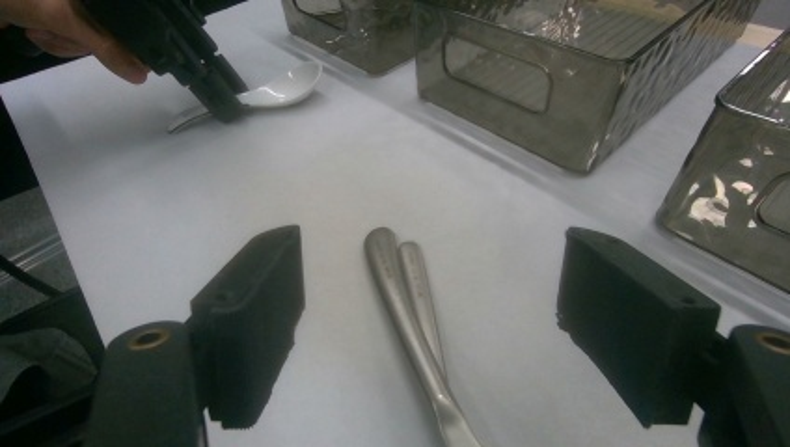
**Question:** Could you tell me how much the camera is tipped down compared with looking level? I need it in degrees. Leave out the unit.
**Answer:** 49

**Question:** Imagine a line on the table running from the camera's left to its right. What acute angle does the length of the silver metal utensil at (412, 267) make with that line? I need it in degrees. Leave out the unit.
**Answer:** 80

